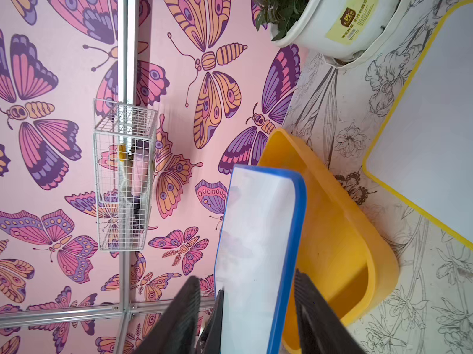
Operator: How far does the camera sit from the board at pixel (253, 251)?
Robot: About 17.3 cm.
Operator: Estimate how far the board at pixel (253, 251) sits to the left or right of the gripper tips.
Robot: Right 0.5 cm.
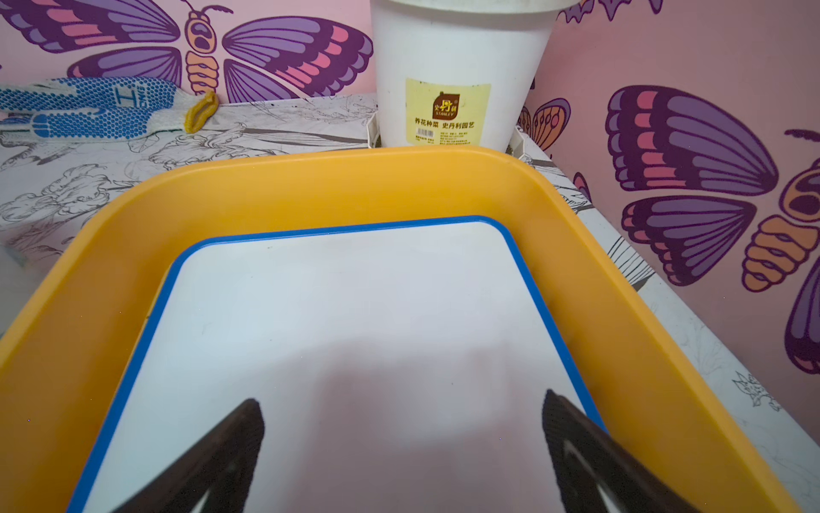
Operator: How far does the camera sit from the shallow yellow-orange plastic storage box at pixel (310, 178)?
Robot: About 18.6 cm.
Operator: Estimate how far the shallow yellow-orange plastic storage box at pixel (310, 178) sits to the left or right of the gripper tips.
Robot: Left 6.1 cm.
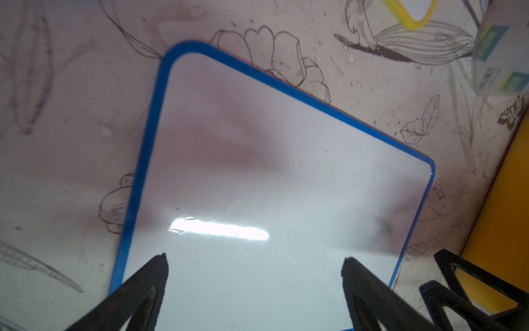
Operator: How far does the camera sit from the blue-framed whiteboard at pixel (271, 186)?
Robot: About 14.4 cm.
Operator: Estimate how far the blue-framed whiteboard at pixel (271, 186) sits to the left or right of the gripper tips.
Robot: Right 1.2 cm.
